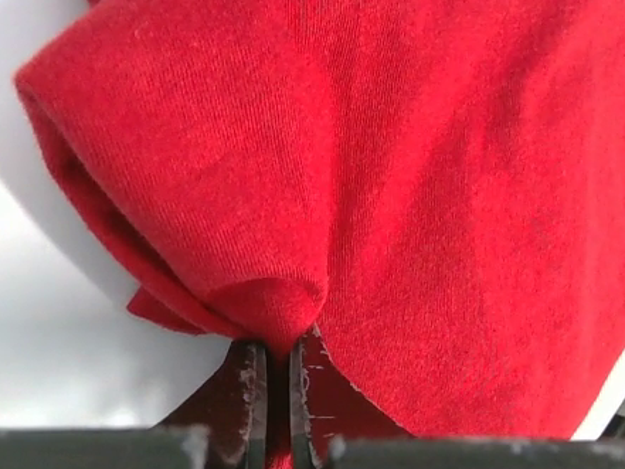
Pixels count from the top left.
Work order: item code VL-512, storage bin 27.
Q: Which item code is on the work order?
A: VL-512
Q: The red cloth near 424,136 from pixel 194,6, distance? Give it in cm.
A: 8.3
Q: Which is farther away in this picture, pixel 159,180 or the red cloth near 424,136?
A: red cloth near 424,136
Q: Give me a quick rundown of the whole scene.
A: A red, finely ribbed fabric item fills most of the view, bunched and folded where it meets the gripper's jaws at the bottom. Behind it on the left is a plain white surface. A small dark patch shows at the lower right edge.
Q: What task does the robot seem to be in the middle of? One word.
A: Grasping
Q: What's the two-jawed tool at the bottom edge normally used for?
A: Gripping and holding objects
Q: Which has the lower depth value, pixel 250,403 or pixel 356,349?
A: pixel 250,403
